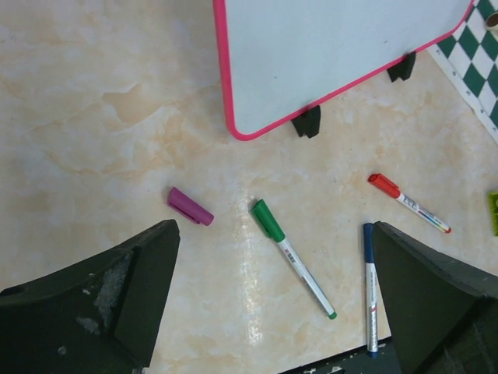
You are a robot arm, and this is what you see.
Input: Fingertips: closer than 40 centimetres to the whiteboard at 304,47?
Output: Yes
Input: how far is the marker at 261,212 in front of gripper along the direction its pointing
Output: About 9.5 centimetres
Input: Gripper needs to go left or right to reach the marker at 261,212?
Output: Left
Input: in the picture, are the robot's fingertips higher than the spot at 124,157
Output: No
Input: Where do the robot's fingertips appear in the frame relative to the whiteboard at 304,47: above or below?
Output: Below
